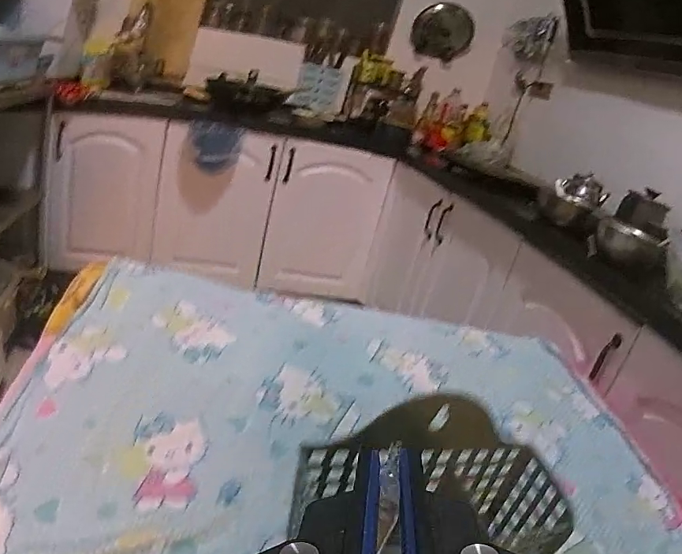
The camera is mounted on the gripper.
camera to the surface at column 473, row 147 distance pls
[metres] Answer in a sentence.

It's roughly 1.87 m from the lens.

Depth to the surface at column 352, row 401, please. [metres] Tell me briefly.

0.52 m.

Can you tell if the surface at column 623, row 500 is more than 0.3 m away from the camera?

yes

